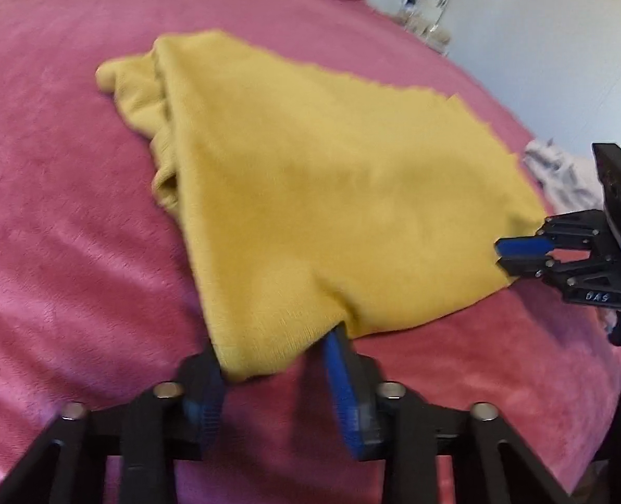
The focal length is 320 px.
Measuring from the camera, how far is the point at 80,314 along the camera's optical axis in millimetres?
106

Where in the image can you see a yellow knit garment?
(305,164)

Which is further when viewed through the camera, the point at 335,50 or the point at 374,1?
the point at 374,1

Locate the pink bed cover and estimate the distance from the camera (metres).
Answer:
(17, 205), 0.114 metres

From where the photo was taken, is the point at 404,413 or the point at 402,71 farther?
the point at 402,71

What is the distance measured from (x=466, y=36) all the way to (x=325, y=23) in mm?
1576

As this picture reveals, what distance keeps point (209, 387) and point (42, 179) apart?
0.15 m

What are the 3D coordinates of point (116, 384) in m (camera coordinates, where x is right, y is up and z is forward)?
(-0.074, -0.052, 0.099)

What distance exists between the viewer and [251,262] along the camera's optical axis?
0.12 m

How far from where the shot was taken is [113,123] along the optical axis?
0.17 meters

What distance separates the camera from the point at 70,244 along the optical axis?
0.389 feet

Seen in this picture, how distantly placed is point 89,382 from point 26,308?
0.04 metres

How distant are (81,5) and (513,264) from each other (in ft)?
2.27

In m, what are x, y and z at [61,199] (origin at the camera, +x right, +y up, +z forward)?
(-0.128, 0.028, 0.127)

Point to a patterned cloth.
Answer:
[560,168]

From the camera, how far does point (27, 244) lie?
0.11 metres

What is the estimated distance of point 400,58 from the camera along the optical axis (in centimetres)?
59.1

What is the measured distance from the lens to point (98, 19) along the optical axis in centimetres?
28.9

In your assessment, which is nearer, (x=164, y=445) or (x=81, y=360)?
(x=164, y=445)

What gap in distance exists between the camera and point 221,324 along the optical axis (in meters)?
0.10
